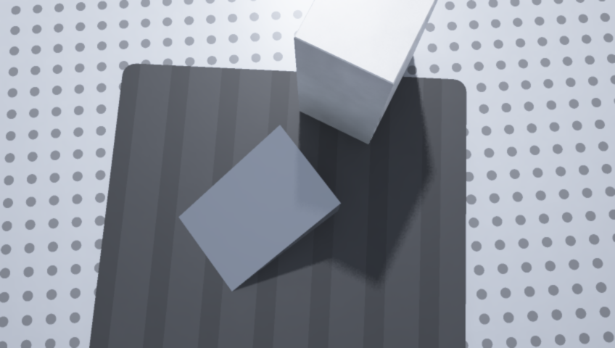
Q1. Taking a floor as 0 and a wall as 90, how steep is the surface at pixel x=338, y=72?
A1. 90 deg

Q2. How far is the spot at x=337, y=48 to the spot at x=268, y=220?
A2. 7.0 inches

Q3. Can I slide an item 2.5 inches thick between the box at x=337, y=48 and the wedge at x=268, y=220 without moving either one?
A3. no

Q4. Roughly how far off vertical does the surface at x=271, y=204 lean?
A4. 66 deg

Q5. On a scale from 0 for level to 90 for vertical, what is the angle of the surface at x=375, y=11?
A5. 0 deg

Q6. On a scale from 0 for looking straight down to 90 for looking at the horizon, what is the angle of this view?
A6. 11 deg

